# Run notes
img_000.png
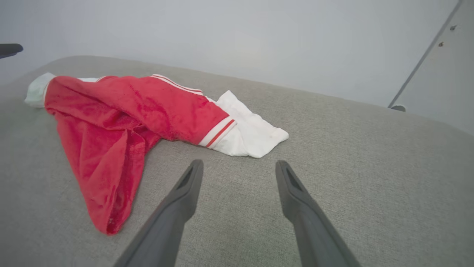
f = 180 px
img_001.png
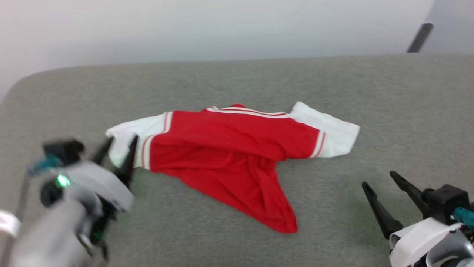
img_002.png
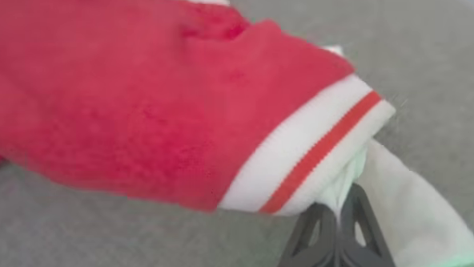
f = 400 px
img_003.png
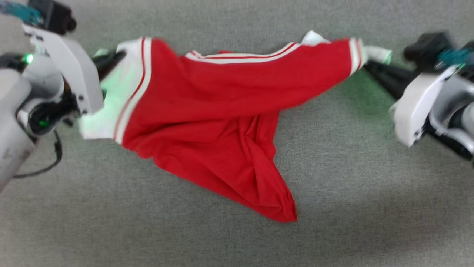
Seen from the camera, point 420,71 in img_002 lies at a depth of 20.7 centimeters.
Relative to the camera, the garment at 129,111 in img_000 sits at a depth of 24.5 centimeters.
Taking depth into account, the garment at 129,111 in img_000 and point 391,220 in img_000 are 34.3 centimeters apart.
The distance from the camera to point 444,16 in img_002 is 23.5 centimeters.
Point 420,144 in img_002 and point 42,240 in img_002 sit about 16.6 centimeters from each other.
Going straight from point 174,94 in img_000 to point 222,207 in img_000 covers 16.7 centimeters.
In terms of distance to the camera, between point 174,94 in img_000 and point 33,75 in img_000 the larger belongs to point 33,75 in img_000.
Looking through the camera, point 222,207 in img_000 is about 20.0 centimeters away.
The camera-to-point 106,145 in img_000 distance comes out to 24.6 centimeters.
